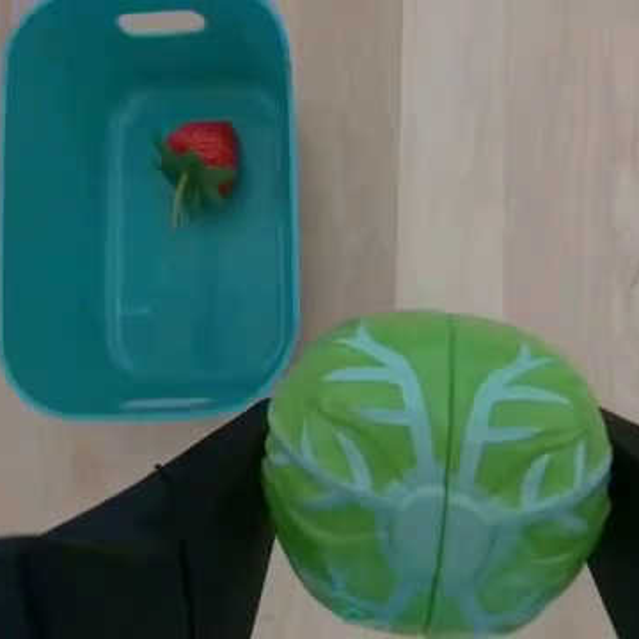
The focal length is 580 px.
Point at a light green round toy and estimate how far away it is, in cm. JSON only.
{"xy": [437, 462], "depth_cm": 7.6}
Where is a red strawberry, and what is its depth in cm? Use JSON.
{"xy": [196, 162], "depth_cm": 24.1}
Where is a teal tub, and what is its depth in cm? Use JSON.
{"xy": [149, 307], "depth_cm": 26.4}
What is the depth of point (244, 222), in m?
0.266
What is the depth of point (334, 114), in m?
0.271
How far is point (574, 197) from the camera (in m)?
0.262
